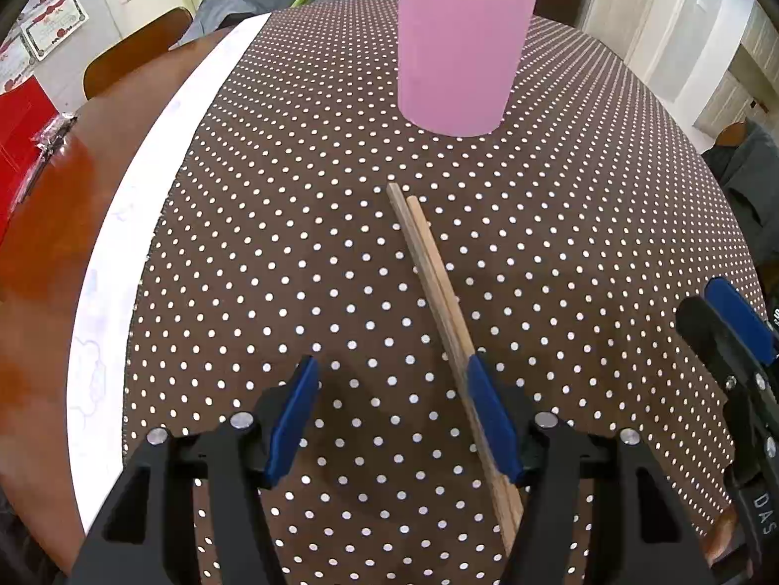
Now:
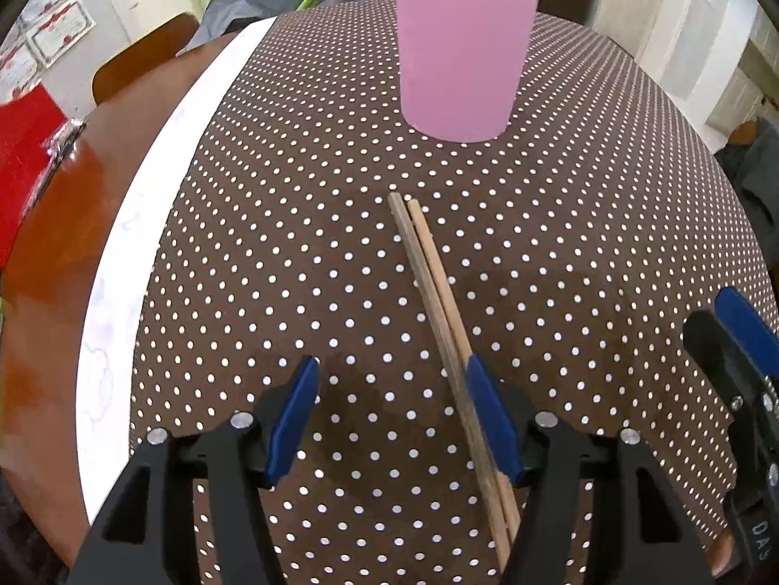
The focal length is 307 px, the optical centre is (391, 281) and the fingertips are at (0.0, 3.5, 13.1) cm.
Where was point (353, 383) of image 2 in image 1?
[355, 368]
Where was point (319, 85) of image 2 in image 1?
[316, 79]
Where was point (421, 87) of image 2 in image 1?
[421, 84]
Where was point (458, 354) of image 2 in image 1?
[458, 341]
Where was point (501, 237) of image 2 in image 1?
[497, 227]
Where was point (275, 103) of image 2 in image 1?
[272, 95]
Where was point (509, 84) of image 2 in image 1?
[504, 82]
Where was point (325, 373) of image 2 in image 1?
[327, 359]
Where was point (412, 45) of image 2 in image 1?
[415, 43]
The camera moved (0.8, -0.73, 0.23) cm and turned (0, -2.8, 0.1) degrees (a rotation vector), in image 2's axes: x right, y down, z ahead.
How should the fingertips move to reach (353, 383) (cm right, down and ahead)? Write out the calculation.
Match in image 1: (355, 368)
Lens distortion: small
With the camera's turn undone = (355, 368) rotated by (0, 2.8, -0.1) degrees = (370, 368)
Disparity in x = 370 - 353 = 17 px
Pixels from centre = 370 - 391 = -21 px
Depth = (focal length × move right - pixels from centre × move ahead) / disparity = (307 × 0.8 - (-21) × 0.23) / 17 = (245.6 - (-4.83)) / 17 = 250.43 / 17 = 14.7 cm
Right of the camera ≈ -1.9 cm
Down from the camera ≈ 5.2 cm
From the fingertips = (right, down, depth) - fingertips = (-1.9, 5.2, 14.7) - (0.0, 3.5, 13.1) = (-1.9, 1.7, 1.6) cm
Between the fingers? no
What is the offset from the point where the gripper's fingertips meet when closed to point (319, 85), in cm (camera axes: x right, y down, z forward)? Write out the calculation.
Match in image 1: (316, 79)
Lens distortion: too large to triangulate
Estimated depth ≈ 24.1 cm
Right of the camera ≈ -6.8 cm
Down from the camera ≈ -18.5 cm
From the fingertips = (right, down, depth) - fingertips = (-6.8, -18.5, 24.1) - (0.0, 3.5, 13.1) = (-6.8, -22.0, 11.0) cm
Between the fingers? no
